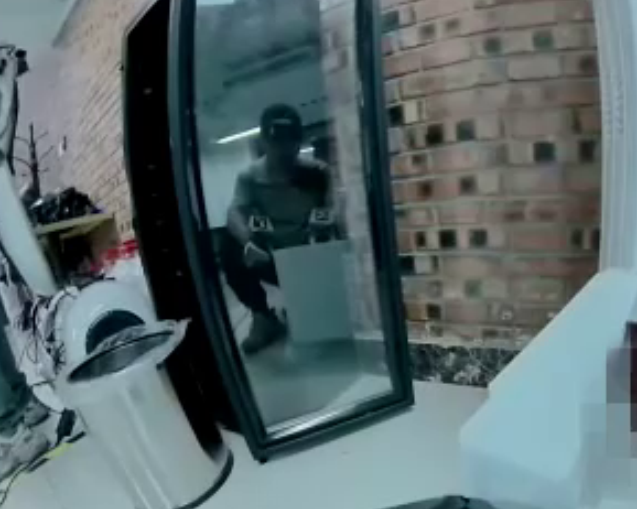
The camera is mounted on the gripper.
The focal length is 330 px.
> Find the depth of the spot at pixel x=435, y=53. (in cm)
69.6
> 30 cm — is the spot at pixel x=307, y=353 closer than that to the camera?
No
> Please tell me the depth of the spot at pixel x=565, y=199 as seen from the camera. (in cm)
55.1
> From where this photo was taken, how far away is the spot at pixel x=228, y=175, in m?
0.629
